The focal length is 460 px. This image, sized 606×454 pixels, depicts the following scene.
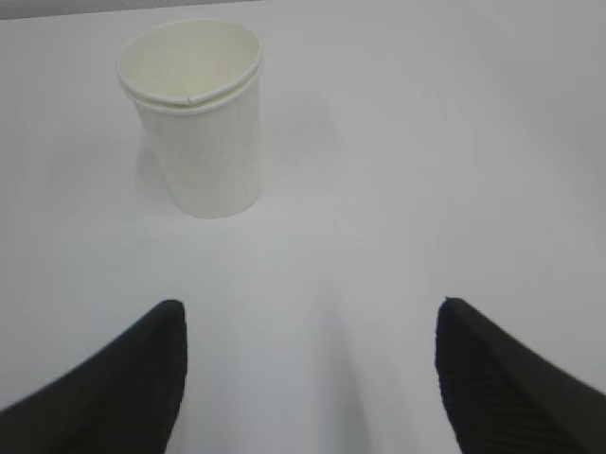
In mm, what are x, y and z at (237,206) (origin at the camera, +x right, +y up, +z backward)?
(-37, 3, -262)

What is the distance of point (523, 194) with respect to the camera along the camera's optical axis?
10.86 inches

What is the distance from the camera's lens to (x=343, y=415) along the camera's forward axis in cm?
19.0

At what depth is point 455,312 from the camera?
0.351 ft

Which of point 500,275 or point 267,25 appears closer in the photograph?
point 500,275

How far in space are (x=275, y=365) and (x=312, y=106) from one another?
19.9cm

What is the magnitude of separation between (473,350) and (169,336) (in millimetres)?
66

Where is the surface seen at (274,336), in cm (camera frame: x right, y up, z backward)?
(-1.3, -5.8, -21.5)

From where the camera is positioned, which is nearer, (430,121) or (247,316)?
(247,316)

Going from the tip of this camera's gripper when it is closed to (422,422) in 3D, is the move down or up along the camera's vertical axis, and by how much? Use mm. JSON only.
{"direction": "down", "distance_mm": 53}

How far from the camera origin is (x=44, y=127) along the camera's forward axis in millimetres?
321

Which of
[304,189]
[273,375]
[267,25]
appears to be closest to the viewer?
[273,375]

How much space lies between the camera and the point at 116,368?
8.6cm

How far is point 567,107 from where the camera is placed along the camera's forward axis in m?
0.336

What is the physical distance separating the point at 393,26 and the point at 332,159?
0.640 ft

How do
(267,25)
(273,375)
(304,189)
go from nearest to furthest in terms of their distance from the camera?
1. (273,375)
2. (304,189)
3. (267,25)

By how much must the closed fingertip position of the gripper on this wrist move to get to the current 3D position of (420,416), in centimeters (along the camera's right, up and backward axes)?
(4.5, -5.1, -6.9)

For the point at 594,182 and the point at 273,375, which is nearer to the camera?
the point at 273,375

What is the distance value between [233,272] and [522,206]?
0.168 meters

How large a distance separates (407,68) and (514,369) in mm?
327

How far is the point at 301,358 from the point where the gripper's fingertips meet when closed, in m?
0.093

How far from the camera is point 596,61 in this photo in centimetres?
37.8

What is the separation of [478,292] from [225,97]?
0.498 ft

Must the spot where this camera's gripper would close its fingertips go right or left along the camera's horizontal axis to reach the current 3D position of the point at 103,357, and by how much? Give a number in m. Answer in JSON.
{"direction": "left", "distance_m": 0.040}

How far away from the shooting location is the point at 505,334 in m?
0.098

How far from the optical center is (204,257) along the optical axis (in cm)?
24.6

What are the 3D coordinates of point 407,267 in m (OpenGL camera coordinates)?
(0.054, -0.029, -0.240)
